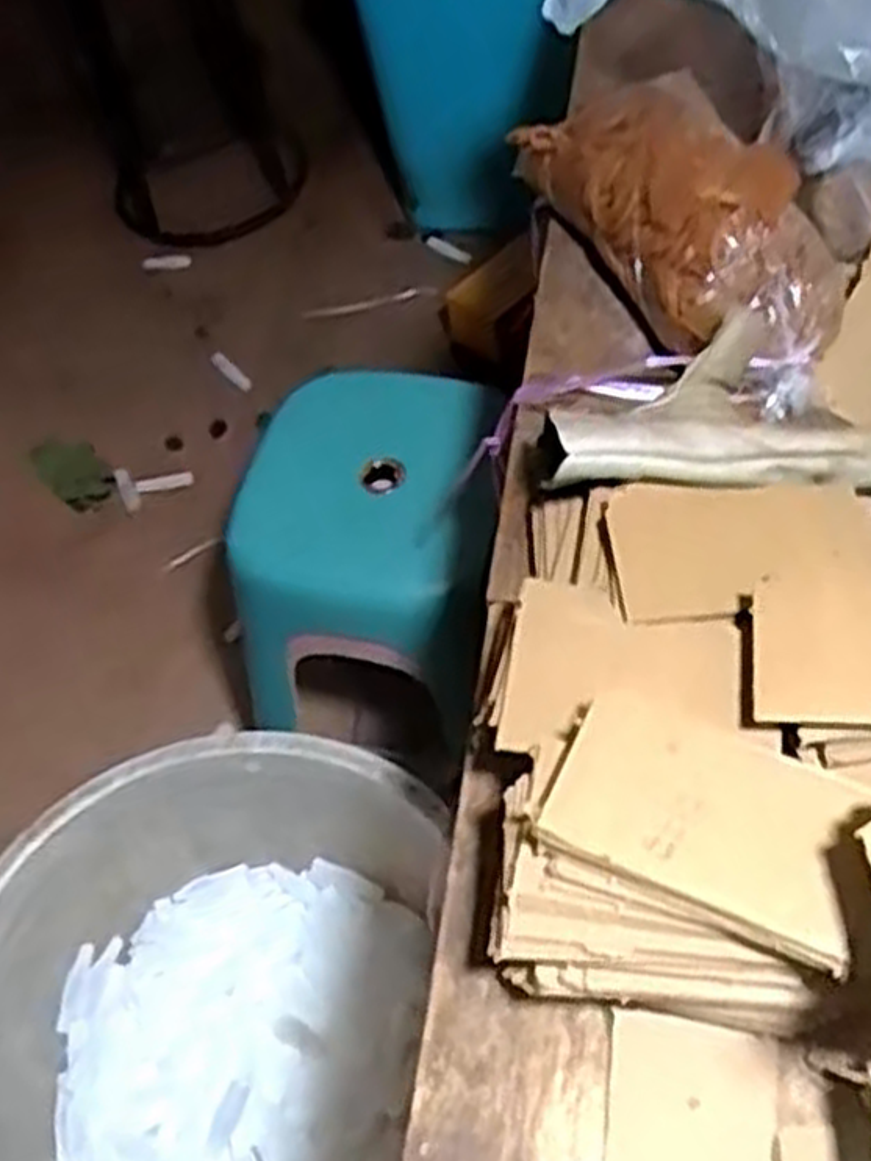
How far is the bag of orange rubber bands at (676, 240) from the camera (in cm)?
86.2
